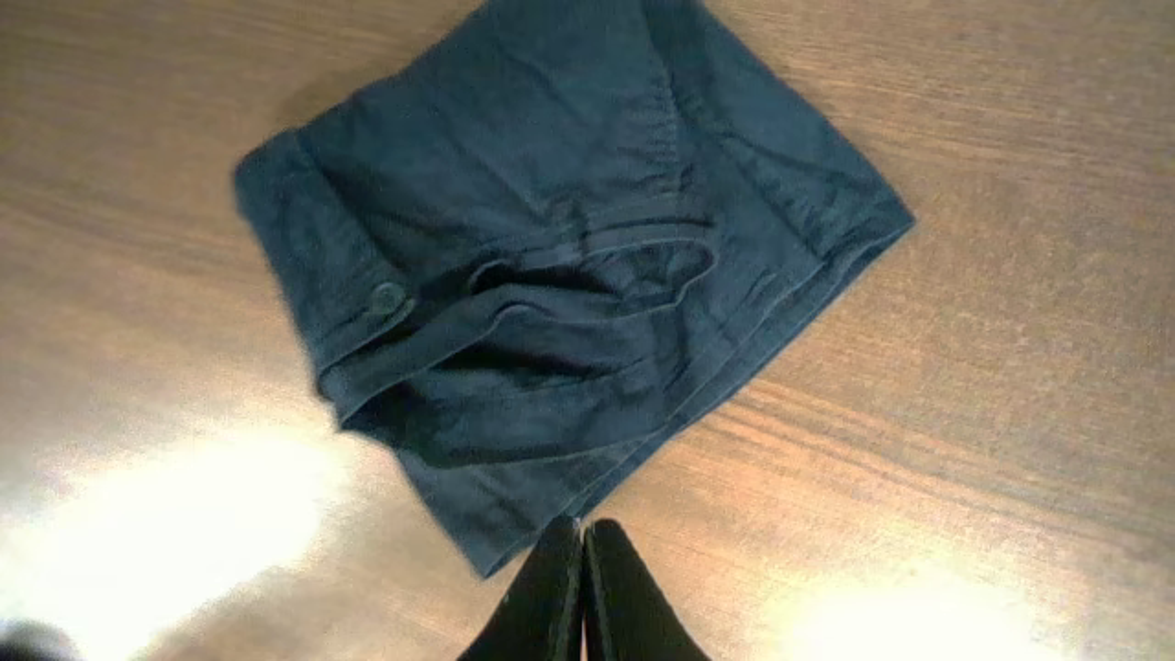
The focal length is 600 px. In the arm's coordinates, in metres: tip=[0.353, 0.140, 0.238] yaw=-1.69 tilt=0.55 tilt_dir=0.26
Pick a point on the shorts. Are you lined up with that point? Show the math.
Shorts: at (549, 276)
Going straight down, the gripper lands at: (682, 425)
Offset right in the picture ~ -0.075 m
Offset up in the picture ~ 0.085 m
Picture right, in the arm's axes = (cos(yaw), sin(yaw)) = (cos(-1.69), sin(-1.69)) = (-0.119, -0.993)
Picture up, in the arm's axes = (-sin(yaw), cos(yaw)) = (0.993, -0.119)
Move = offset right * picture right + offset up * picture up = -0.075 * (-0.119, -0.993) + 0.085 * (0.993, -0.119) = (0.093, 0.064) m
Goal = tip + move = (0.353, 0.140) + (0.093, 0.064) = (0.446, 0.204) m
Length of the move = sqrt(0.093**2 + 0.064**2) = 0.113 m
Lined up (within 0.02 m)? 0.113 >= 0.02, so no
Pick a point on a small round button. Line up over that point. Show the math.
Small round button: at (384, 300)
Going straight down, the gripper lands at: (682, 425)
Offset right in the picture ~ -0.160 m
Offset up in the picture ~ 0.068 m
Picture right, in the arm's axes = (cos(yaw), sin(yaw)) = (cos(-1.69), sin(-1.69)) = (-0.119, -0.993)
Picture up, in the arm's axes = (-sin(yaw), cos(yaw)) = (0.993, -0.119)
Move = offset right * picture right + offset up * picture up = -0.160 * (-0.119, -0.993) + 0.068 * (0.993, -0.119) = (0.087, 0.151) m
Goal = tip + move = (0.353, 0.140) + (0.087, 0.151) = (0.440, 0.291) m
Length of the move = sqrt(0.087**2 + 0.151**2) = 0.174 m
Lined up before moving (within 0.02 m)? 0.174 >= 0.02, so no
